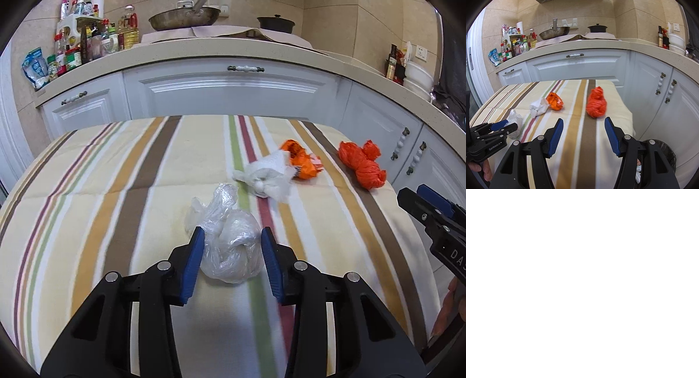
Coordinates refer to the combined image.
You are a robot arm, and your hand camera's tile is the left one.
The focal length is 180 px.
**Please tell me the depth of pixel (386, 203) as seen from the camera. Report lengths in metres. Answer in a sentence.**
The distance between the lens and pixel (386, 203) is 0.188 metres.

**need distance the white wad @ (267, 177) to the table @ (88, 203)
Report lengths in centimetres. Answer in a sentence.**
In the real scene, the white wad @ (267, 177) and the table @ (88, 203) are separated by 21.4 centimetres, point to point.

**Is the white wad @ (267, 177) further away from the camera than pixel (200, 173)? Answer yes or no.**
No

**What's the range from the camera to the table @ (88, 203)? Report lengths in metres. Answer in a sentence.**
The table @ (88, 203) lies at roughly 0.166 metres from the camera.

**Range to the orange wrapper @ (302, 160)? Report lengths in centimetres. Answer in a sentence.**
From the viewpoint of this photo, the orange wrapper @ (302, 160) is 19.4 centimetres away.

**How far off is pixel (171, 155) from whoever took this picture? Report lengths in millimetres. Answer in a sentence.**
The depth of pixel (171, 155) is 239 millimetres.

